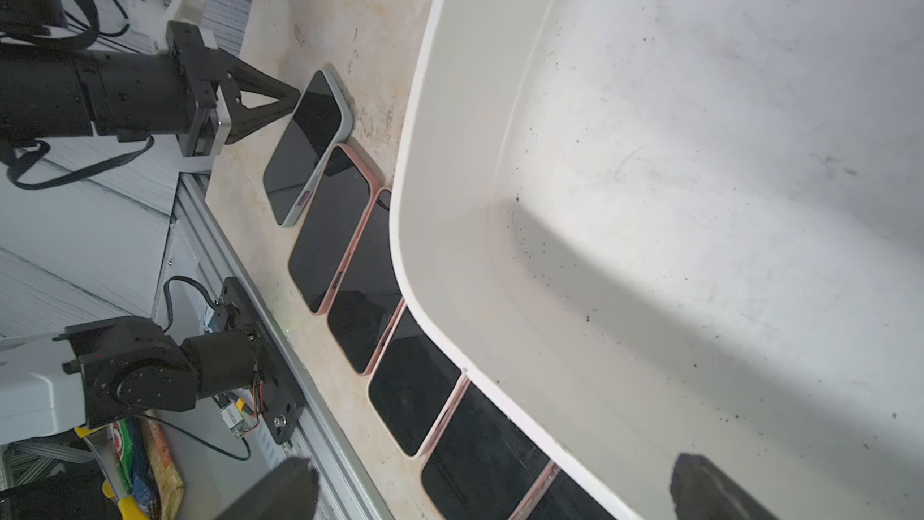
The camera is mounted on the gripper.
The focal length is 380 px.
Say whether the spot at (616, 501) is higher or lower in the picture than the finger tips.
lower
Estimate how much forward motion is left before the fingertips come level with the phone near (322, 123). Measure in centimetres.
~31.1 centimetres
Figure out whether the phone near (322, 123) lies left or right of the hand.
left
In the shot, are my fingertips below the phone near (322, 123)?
yes
